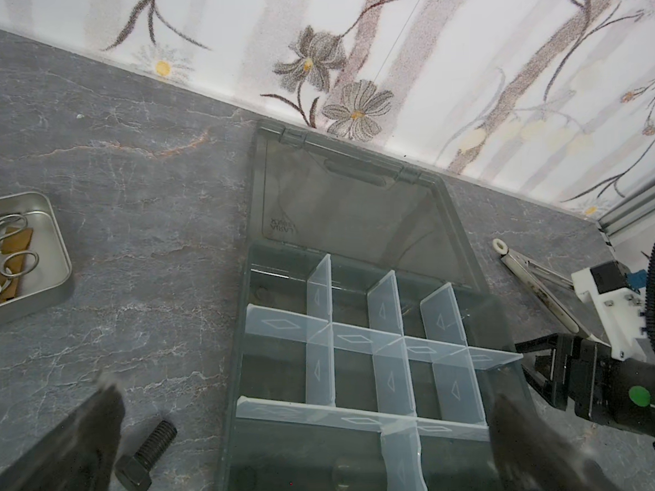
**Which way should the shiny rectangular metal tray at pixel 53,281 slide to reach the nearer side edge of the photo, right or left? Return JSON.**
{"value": "left"}

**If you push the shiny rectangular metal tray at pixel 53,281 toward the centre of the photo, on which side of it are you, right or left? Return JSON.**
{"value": "left"}

